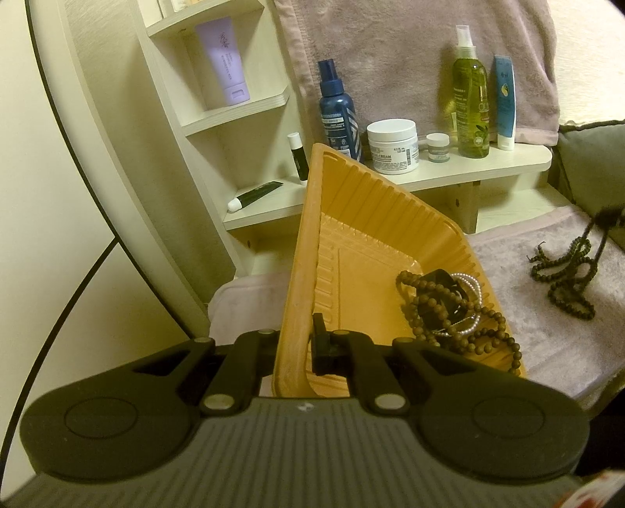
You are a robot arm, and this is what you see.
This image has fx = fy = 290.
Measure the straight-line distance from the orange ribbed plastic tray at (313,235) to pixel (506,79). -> 366 millimetres
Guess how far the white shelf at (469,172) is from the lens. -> 307 millimetres
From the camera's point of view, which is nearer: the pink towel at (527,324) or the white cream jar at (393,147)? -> The pink towel
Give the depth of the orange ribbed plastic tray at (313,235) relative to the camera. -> 164 millimetres
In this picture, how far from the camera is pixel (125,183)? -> 373 millimetres
